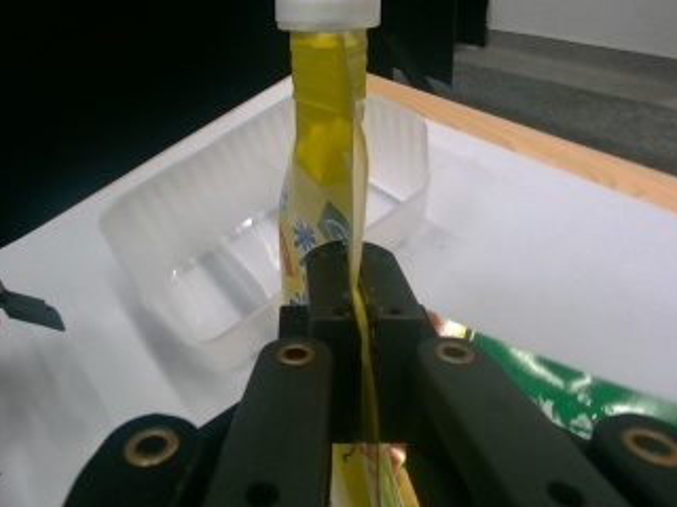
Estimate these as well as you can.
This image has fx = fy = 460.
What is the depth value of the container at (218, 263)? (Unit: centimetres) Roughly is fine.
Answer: 41 cm
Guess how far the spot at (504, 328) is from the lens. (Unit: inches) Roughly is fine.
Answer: 13 in
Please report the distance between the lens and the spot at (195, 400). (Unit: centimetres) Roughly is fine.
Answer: 32 cm
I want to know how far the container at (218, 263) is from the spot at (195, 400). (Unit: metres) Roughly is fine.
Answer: 0.13 m
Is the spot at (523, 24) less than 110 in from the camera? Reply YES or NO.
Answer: YES
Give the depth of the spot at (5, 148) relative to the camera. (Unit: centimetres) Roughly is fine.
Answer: 95 cm
